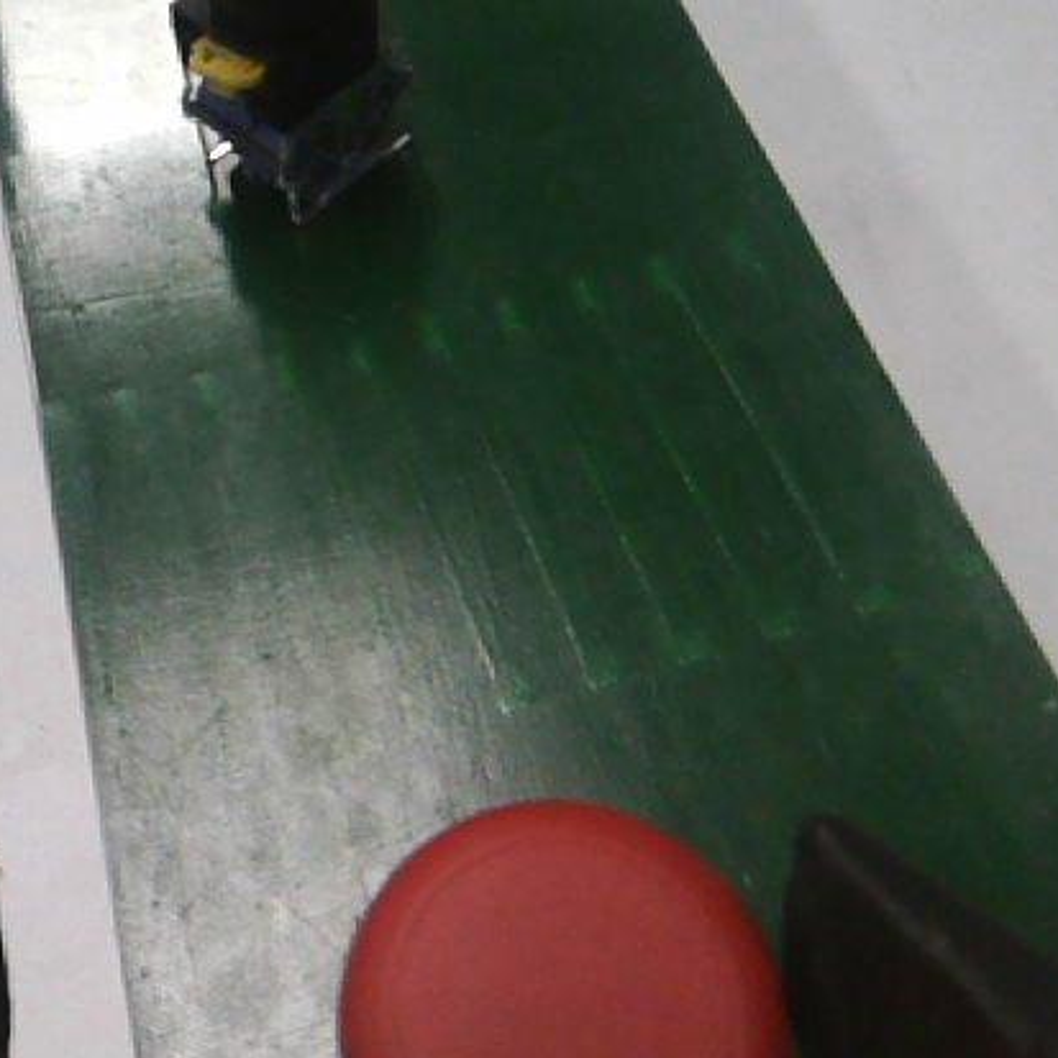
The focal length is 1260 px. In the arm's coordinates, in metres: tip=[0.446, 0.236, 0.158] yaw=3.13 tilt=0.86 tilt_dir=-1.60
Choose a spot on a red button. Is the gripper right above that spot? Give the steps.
Red button: at (567, 1013)
Spot straight below the gripper: (416, 932)
Offset right in the image ~ 0.013 m
Offset up in the image ~ -0.008 m
Image right, in the arm's axes = (cos(yaw), sin(yaw)) = (cos(3.13), sin(3.13)) = (-1.000, 0.012)
Image up, in the arm's axes = (-sin(yaw), cos(yaw)) = (-0.012, -1.000)
Move = offset right * image right + offset up * image up = 0.013 * (-1.000, 0.012) + (-0.008) * (-0.012, -1.000) = (-0.013, 0.008) m
Target = tip + move = (0.446, 0.236) + (-0.013, 0.008) = (0.433, 0.244) m
Distance to move = sqrt((-0.013)**2 + 0.008**2) = 0.015 m
Lined up (within 0.02 m)? 0.015 < 0.02, so yes
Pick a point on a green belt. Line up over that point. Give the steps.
Green belt: at (418, 513)
Spot straight below the gripper: (416, 932)
Offset right in the image ~ 0.004 m
Offset up in the image ~ 0.087 m
Image right, in the arm's axes = (cos(yaw), sin(yaw)) = (cos(3.13), sin(3.13)) = (-1.000, 0.012)
Image up, in the arm's axes = (-sin(yaw), cos(yaw)) = (-0.012, -1.000)
Move = offset right * image right + offset up * image up = 0.004 * (-1.000, 0.012) + 0.087 * (-0.012, -1.000) = (-0.005, -0.087) m
Target = tip + move = (0.446, 0.236) + (-0.005, -0.087) = (0.441, 0.149) m
Distance to move = sqrt((-0.005)**2 + (-0.087)**2) = 0.087 m
Lined up already (within 0.02 m)? 0.087 >= 0.02, so no
